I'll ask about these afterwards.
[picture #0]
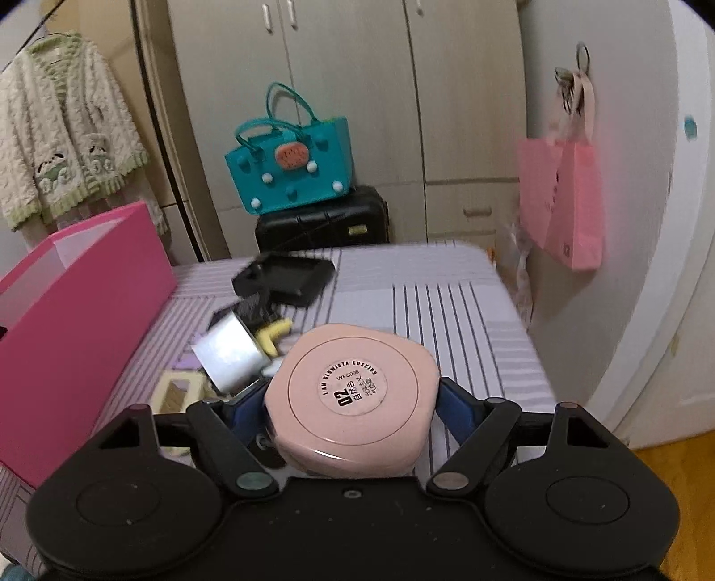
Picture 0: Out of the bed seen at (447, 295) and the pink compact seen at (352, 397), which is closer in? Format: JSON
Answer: {"estimate": "pink compact"}
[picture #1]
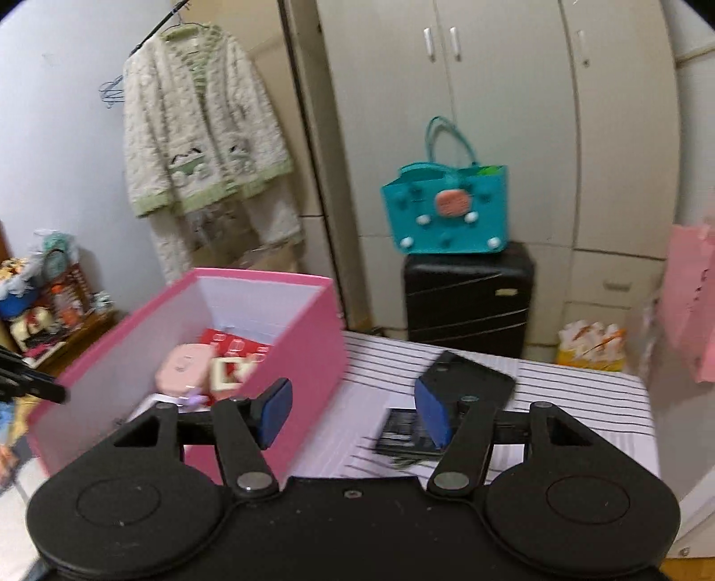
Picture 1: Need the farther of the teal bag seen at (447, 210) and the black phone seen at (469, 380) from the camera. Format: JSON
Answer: {"estimate": "teal bag"}
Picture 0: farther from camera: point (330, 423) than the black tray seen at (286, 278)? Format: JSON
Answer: {"estimate": false}
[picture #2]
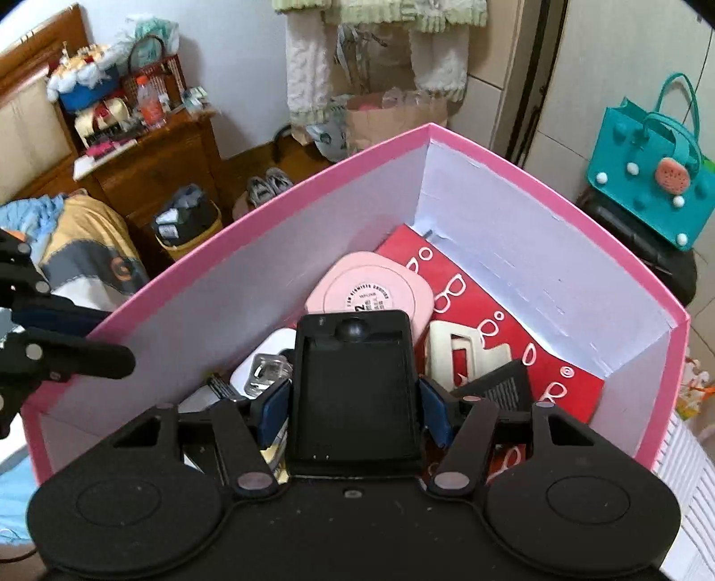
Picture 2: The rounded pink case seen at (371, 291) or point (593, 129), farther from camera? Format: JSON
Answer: {"estimate": "point (593, 129)"}
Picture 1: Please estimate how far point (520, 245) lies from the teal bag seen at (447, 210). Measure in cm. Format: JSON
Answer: {"estimate_cm": 28.8}
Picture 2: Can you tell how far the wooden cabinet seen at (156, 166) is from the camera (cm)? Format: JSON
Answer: {"estimate_cm": 82.1}
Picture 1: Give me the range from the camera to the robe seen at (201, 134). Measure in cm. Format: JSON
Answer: {"estimate_cm": 86.8}
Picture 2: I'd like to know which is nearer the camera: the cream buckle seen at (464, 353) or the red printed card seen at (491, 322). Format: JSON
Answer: {"estimate": "cream buckle"}
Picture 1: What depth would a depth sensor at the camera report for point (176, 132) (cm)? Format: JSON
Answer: {"estimate_cm": 81.6}
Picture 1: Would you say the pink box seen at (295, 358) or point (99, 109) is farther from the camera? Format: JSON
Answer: {"estimate": "point (99, 109)"}
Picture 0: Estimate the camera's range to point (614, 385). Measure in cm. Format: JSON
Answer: {"estimate_cm": 56.4}
